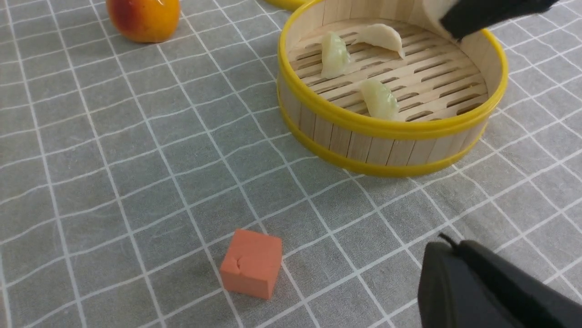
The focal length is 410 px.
Q1. Determine whether point column 215, row 274 is positioned at a distance of less than 17 cm from the camera.
(1) Yes
(2) No
A1. 2

Q2. Camera-to-point column 486, row 105 range?
(1) 35.4 cm
(2) 147.0 cm
(3) 72.1 cm
(4) 299.8 cm
A2. 1

Q3. In this picture, how far from the camera is point column 323, row 261?
(1) 32.7 cm
(2) 137.2 cm
(3) 66.9 cm
(4) 15.9 cm
A3. 1

